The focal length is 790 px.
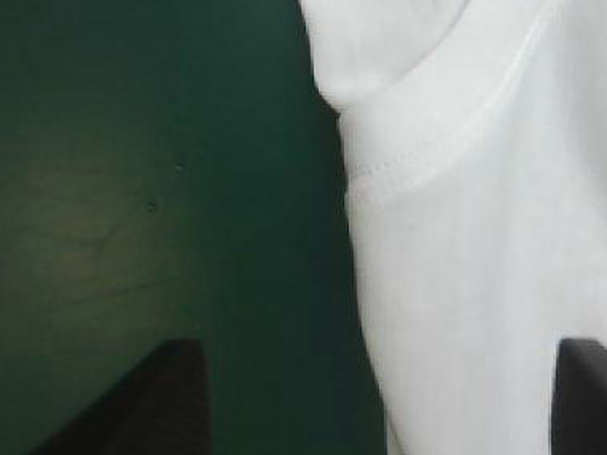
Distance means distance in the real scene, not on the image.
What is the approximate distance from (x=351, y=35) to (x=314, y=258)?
0.199 ft

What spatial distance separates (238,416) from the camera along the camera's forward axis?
0.229m

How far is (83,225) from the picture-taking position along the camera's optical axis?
22.0cm

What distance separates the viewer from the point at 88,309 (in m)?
0.225

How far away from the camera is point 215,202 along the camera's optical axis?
0.705ft

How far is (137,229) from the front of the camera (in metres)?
0.218

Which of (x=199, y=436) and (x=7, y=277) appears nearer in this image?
(x=199, y=436)

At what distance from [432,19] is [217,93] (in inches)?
2.32

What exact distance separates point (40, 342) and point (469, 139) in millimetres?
131

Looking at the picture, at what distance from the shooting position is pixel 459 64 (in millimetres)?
193

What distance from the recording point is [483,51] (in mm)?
192

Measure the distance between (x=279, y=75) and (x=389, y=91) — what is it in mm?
30

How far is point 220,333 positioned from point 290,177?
0.049m

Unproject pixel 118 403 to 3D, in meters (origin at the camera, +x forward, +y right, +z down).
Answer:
(0.098, -0.022, 0.021)

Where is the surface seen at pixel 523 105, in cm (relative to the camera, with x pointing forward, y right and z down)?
(19.4, 5.6, -3.1)

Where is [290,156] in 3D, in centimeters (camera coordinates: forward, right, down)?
(21.0, -0.3, -1.9)

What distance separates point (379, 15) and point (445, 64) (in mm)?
21

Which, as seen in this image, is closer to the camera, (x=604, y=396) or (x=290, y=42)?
(x=604, y=396)

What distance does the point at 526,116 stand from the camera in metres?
0.195

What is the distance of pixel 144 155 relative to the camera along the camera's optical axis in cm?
21.4

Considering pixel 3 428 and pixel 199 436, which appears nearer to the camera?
pixel 199 436
